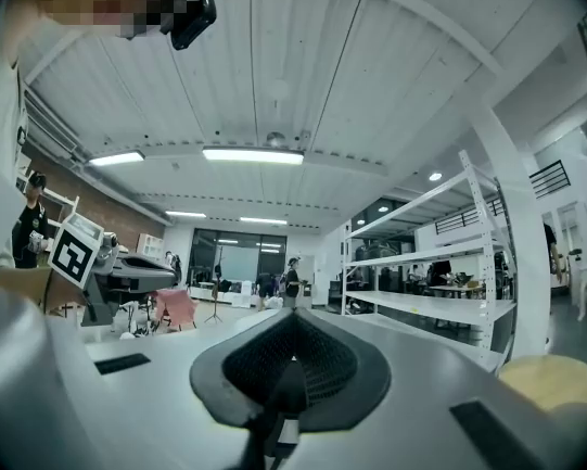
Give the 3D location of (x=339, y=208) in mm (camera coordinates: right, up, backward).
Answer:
(1185, 674, -4138)

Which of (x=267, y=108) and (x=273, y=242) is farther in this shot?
(x=273, y=242)

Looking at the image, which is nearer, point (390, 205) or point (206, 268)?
point (206, 268)

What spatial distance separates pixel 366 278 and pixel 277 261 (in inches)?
132.97

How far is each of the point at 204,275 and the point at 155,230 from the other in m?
2.27

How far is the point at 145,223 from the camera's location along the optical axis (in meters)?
4.13

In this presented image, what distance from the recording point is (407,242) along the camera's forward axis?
630.9cm

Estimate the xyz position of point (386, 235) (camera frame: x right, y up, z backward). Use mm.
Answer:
(1376, -7, -2230)

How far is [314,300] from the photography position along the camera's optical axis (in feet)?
16.78

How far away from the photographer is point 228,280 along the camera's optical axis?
5.44 meters

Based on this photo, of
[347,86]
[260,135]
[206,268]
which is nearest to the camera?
[347,86]

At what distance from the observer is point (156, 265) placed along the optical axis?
0.819ft

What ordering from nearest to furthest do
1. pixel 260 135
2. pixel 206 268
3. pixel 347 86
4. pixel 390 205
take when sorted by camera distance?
pixel 347 86 → pixel 260 135 → pixel 206 268 → pixel 390 205

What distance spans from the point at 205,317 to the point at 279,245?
3286mm

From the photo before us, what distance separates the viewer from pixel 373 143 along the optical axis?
186.8 cm

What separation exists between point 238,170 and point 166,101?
61.96 inches

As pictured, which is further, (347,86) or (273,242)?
(273,242)

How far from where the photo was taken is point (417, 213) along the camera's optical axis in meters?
1.38

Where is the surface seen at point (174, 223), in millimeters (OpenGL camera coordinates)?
(-4153, 391, -4972)

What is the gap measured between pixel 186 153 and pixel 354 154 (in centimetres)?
240.7

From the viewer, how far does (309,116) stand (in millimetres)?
1574

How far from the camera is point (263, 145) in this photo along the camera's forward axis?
2078 millimetres

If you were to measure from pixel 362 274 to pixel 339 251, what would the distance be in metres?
1.31
